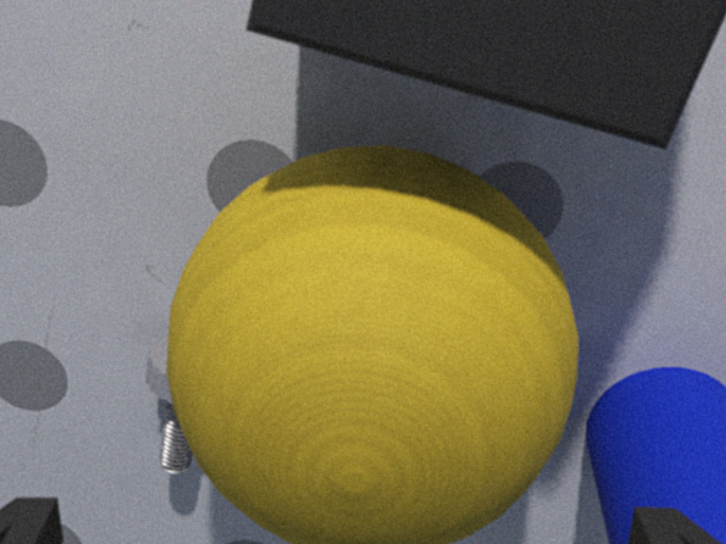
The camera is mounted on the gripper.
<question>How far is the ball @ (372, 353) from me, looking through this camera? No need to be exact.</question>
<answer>It's about 10 centimeters away.</answer>
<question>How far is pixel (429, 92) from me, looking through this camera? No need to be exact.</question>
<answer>It's about 14 centimeters away.</answer>
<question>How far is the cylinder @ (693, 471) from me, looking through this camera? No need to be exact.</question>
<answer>It's about 14 centimeters away.</answer>
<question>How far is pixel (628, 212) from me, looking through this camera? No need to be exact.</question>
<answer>It's about 15 centimeters away.</answer>
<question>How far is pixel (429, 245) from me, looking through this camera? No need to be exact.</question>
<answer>It's about 11 centimeters away.</answer>
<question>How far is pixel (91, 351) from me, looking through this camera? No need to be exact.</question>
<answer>It's about 17 centimeters away.</answer>
